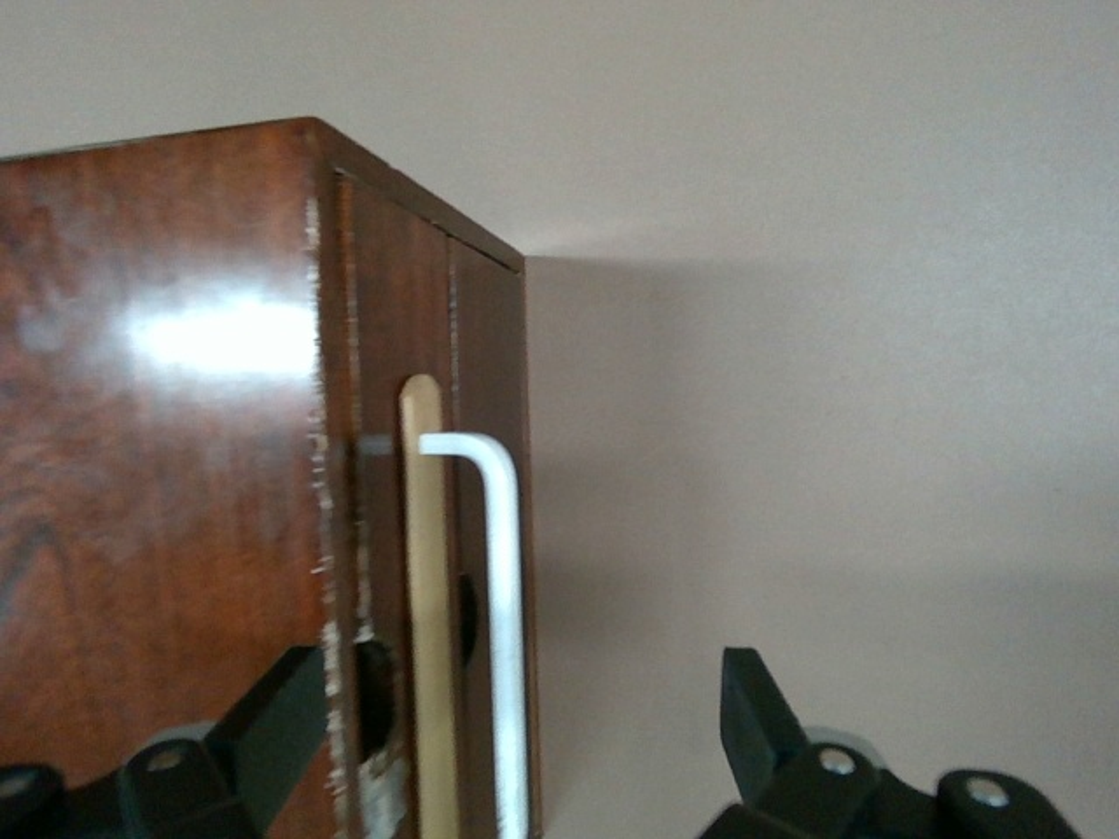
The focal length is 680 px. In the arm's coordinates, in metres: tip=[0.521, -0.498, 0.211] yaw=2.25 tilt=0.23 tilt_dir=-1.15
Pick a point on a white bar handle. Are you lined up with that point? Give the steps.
White bar handle: at (479, 450)
Where the gripper would land: (634, 524)
Offset right in the picture: about -0.032 m
Offset up in the picture: about 0.053 m
Picture right, in the arm's axes = (cos(yaw), sin(yaw)) = (cos(2.25), sin(2.25)) = (-0.628, 0.778)
Picture up, in the arm's axes = (-sin(yaw), cos(yaw)) = (-0.778, -0.628)
Move = offset right * picture right + offset up * picture up = -0.032 * (-0.628, 0.778) + 0.053 * (-0.778, -0.628) = (-0.021, -0.058) m
Goal = tip + move = (0.521, -0.498) + (-0.021, -0.058) = (0.500, -0.556) m
Distance to move = sqrt((-0.021)^2 + (-0.058)^2) = 0.062 m
Lined up (within 0.02 m)? 0.062 >= 0.02, so no
